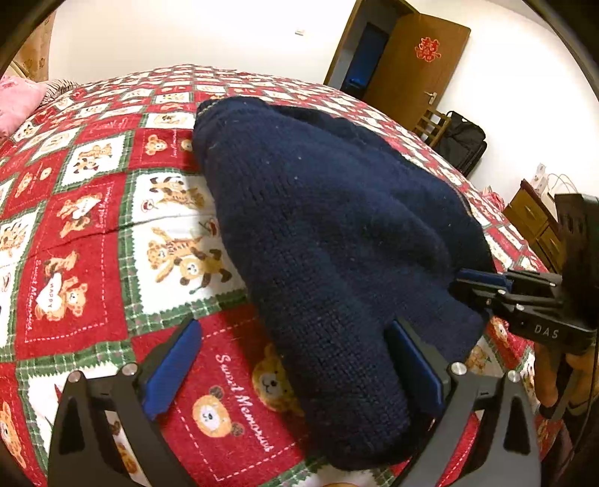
Query: Distance from the surface at [291, 398] to the surface at [388, 129] (cm)? Tell me briefly.
Result: roughly 77.6 centimeters
Query: What depth does the camera see the surface at [291, 398] at (cm)? Tell me briefly.
Result: It's about 9.8 centimeters away.
Query: Depth to the surface at [290, 392], please. Answer in cm. Tell me briefly.
Result: I'd estimate 10.0 centimeters.
Query: does the surface at [159, 342] exceed 5.4 centimeters in distance from the camera
Result: yep
Query: What depth does the camera see the surface at [186, 167] at (cm)? Tell me briefly.
Result: The surface at [186, 167] sits about 20.0 centimeters away.
Query: Which object has the greater depth, the surface at [388, 129] or the surface at [219, 155]? Tell me briefly.
Result: I'd go with the surface at [388, 129].
Query: Could you estimate how far the surface at [218, 98] is from the camera (cm)? Tell me briefly.
Result: Maybe 38.5 centimeters.
